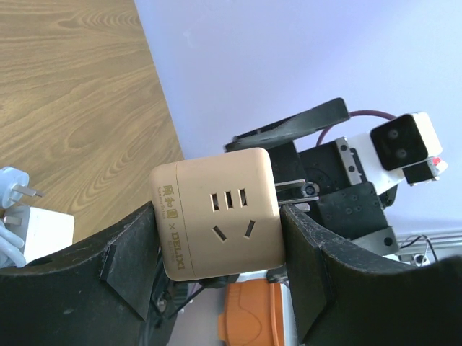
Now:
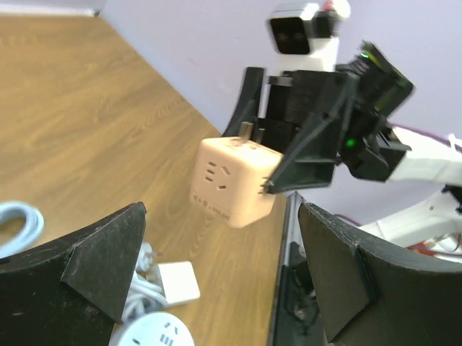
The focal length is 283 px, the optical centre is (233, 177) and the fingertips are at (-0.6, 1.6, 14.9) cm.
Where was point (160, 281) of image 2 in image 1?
[24, 230]
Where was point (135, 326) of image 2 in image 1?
out of view
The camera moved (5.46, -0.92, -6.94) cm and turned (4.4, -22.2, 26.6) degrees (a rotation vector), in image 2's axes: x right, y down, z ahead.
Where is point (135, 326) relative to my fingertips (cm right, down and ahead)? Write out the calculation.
In image 1: out of view, so can't triangulate
Depth ≈ 30.2 cm
Right of the camera ≈ -10.5 cm
Down from the camera ≈ 16.1 cm
From the fingertips = (right, down, depth) − fingertips = (-10.5, 16.1, 30.2) − (-0.6, 1.6, 14.9) = (-9.9, 14.5, 15.3) cm
Between the fingers? no
